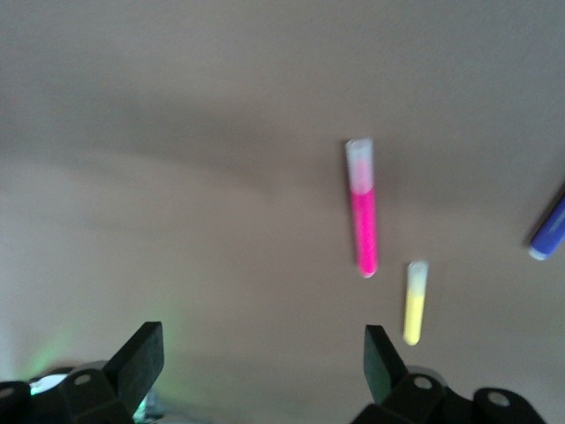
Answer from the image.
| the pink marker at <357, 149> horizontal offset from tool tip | 2.3 inches right |
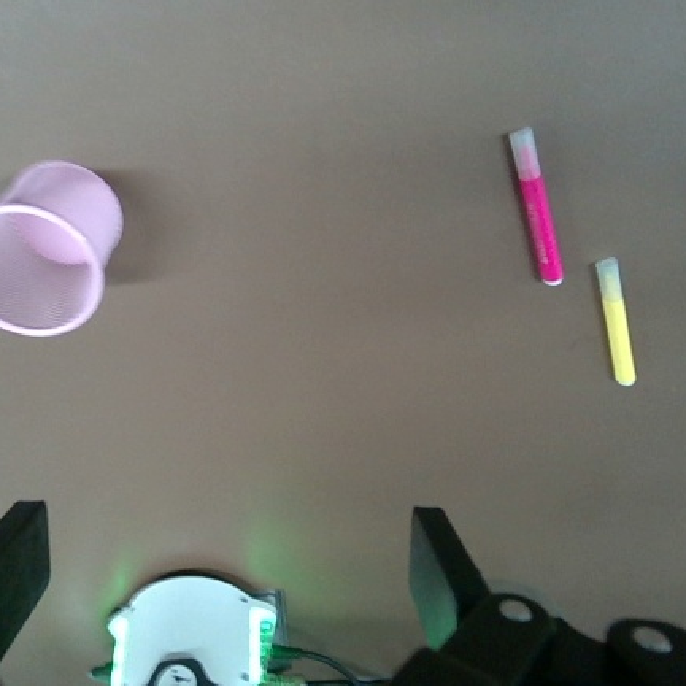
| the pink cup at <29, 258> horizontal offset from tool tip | 6.5 inches left |
